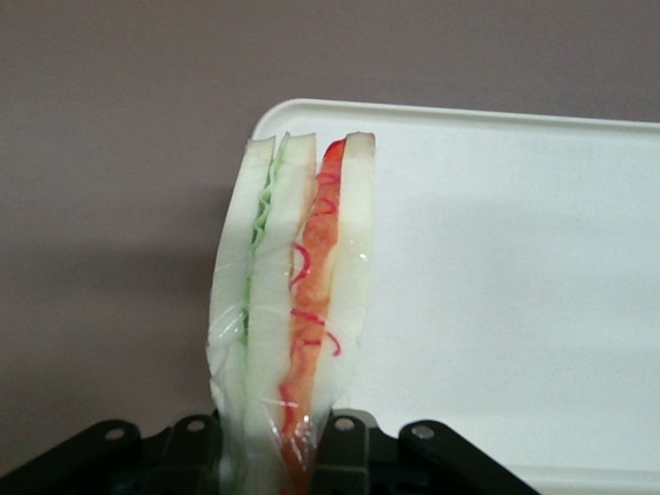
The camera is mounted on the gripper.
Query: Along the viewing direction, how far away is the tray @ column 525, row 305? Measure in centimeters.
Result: 32.4
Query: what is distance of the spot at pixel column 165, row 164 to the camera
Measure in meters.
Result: 0.306
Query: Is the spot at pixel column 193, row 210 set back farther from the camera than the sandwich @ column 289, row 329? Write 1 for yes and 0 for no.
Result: 1
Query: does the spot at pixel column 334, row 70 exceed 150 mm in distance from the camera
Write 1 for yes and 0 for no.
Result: 1
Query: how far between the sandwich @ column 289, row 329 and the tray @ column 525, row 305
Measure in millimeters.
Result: 244
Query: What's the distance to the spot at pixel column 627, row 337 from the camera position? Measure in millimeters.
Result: 331
